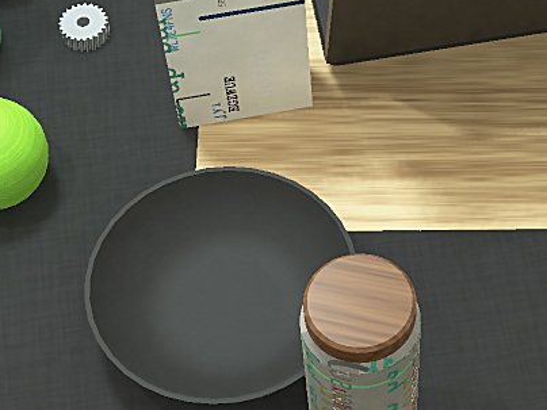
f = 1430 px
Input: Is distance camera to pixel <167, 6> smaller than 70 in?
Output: Yes
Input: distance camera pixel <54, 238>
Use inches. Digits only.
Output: 36.3
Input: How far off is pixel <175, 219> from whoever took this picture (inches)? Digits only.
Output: 35.5
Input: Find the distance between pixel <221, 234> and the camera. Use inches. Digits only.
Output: 35.6
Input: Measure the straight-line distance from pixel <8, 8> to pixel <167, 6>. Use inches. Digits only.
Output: 8.3
